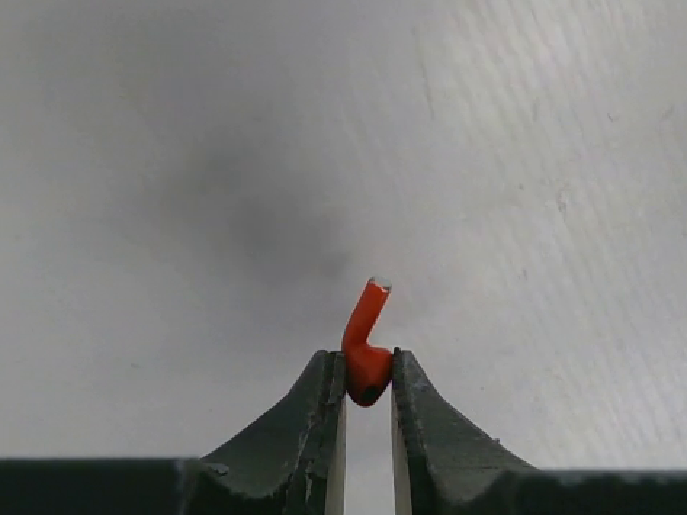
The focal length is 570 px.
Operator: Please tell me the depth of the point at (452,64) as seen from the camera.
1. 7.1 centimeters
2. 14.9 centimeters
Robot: 2
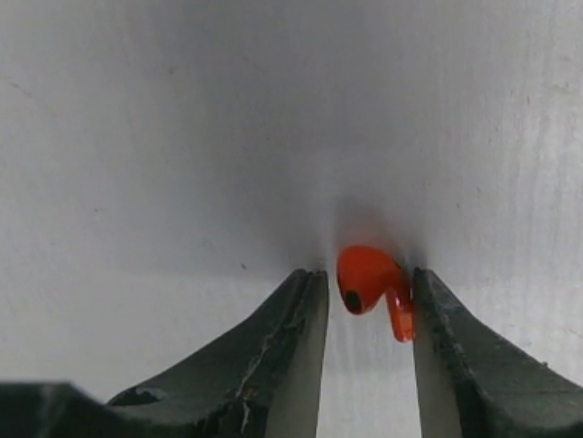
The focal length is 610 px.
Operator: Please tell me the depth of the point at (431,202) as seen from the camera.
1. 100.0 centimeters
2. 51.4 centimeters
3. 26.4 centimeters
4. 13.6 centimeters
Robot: 4
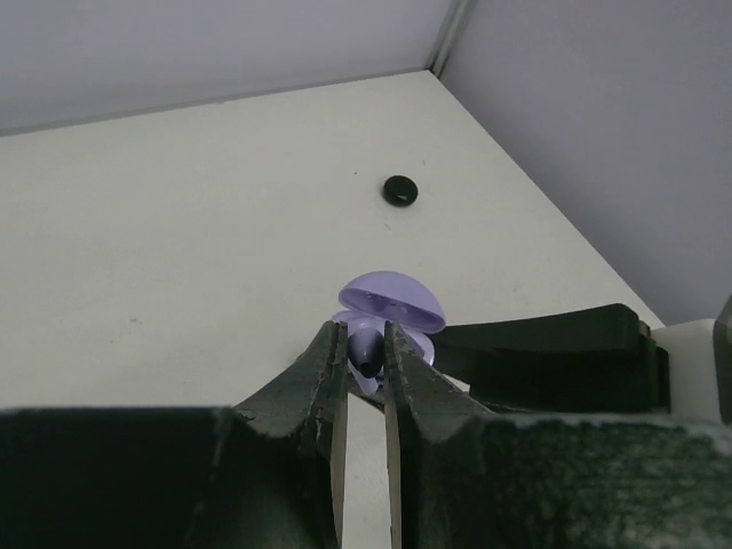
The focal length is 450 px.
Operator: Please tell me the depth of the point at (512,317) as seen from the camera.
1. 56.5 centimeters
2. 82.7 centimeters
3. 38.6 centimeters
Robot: 1
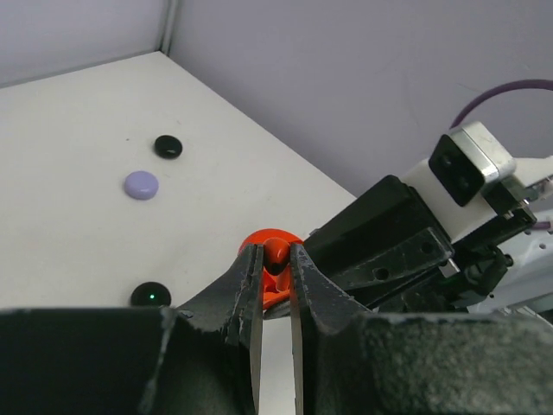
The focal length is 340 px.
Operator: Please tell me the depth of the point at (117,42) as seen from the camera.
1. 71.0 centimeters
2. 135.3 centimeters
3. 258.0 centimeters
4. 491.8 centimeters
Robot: 1
